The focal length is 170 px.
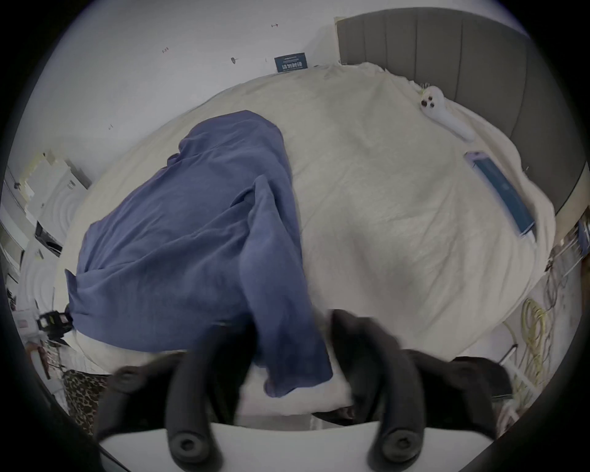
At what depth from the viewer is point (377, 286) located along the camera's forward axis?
5.04 inches

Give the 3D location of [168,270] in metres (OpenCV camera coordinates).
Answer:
(-0.157, 0.042, 0.176)

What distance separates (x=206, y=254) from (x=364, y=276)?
16.2 cm

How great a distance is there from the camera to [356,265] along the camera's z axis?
13.9cm

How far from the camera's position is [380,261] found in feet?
0.45

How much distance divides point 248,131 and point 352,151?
173 mm

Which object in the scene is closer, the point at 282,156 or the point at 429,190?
the point at 429,190

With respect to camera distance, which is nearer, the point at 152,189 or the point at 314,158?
the point at 314,158

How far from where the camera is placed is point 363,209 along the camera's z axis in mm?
161

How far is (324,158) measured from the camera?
8.00 inches

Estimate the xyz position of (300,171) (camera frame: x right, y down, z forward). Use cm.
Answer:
(0.7, -7.9, 20.0)

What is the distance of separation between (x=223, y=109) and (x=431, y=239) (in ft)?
1.96

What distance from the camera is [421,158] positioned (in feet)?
0.58

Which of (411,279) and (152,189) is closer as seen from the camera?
(411,279)

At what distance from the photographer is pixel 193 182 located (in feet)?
0.77

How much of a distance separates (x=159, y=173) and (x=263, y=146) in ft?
0.76

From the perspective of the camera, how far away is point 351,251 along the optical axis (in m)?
0.14

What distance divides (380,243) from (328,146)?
0.15 metres

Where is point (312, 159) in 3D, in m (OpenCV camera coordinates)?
(0.022, -0.098, 0.206)

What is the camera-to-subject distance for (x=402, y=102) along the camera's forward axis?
24.7 cm

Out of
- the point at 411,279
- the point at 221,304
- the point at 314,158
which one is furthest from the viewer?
the point at 314,158

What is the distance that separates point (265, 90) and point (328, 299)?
2.014 feet

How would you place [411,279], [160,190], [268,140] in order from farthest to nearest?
[160,190], [268,140], [411,279]
